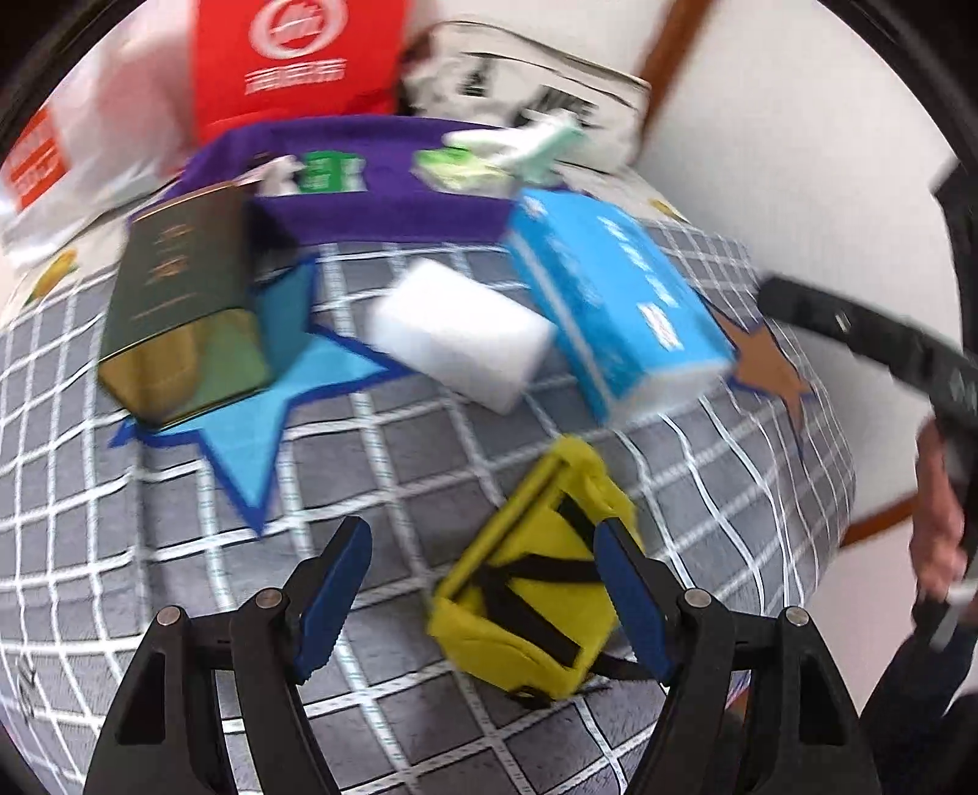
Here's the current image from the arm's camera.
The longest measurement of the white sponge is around 8 cm.
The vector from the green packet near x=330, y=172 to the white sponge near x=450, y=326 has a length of 22 cm.
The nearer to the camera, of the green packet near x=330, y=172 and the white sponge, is the white sponge.
